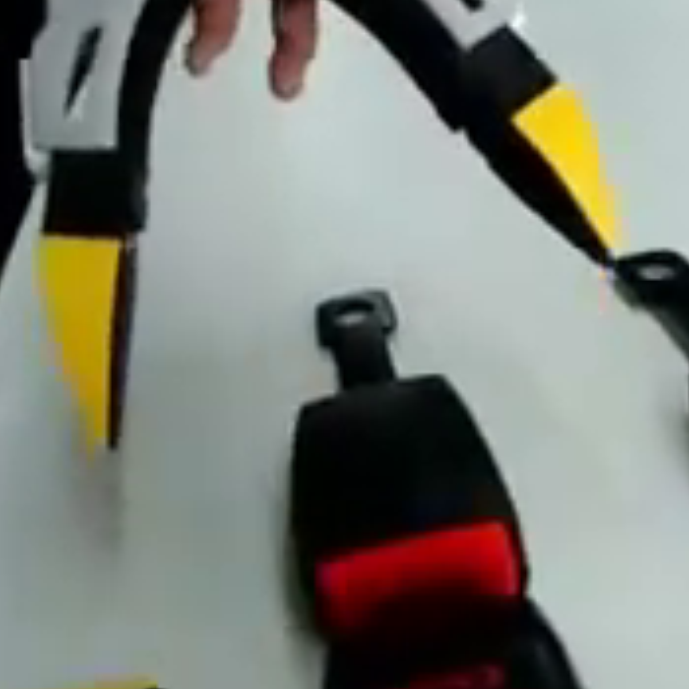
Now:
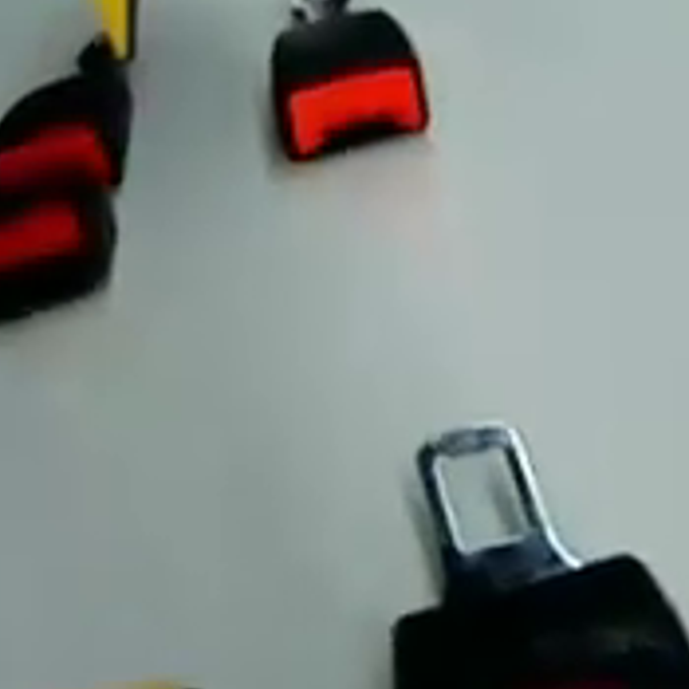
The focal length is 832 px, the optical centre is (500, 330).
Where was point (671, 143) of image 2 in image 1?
out of view
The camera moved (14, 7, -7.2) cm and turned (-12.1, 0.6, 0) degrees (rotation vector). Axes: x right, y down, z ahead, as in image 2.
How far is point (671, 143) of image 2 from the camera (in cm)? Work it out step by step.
Match in image 1: out of view, so can't triangulate
Depth by eye: about 26.6 cm
